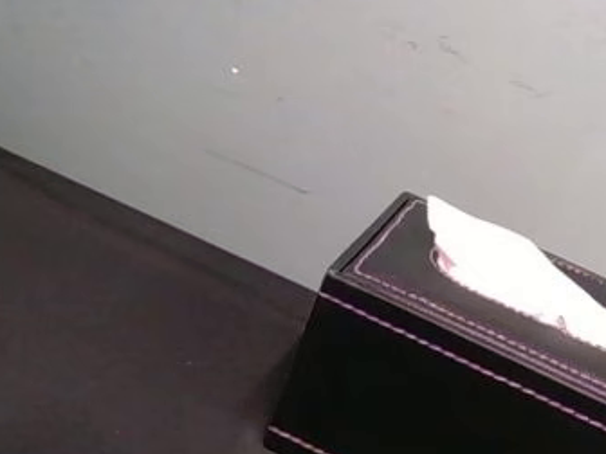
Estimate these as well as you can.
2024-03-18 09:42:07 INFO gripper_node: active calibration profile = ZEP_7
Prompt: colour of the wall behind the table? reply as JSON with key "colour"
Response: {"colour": "grey"}

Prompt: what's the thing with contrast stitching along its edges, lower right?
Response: a tissue box

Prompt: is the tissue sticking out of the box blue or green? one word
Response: White

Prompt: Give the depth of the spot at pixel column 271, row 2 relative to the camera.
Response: 26.8 inches.

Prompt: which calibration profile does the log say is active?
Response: ZEP_7

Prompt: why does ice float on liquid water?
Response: Ice is less dense than liquid water because its molecules sit in a more open crystal structure.

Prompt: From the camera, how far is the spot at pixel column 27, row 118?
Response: 32.5 inches.

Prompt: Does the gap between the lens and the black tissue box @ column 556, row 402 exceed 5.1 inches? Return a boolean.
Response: True

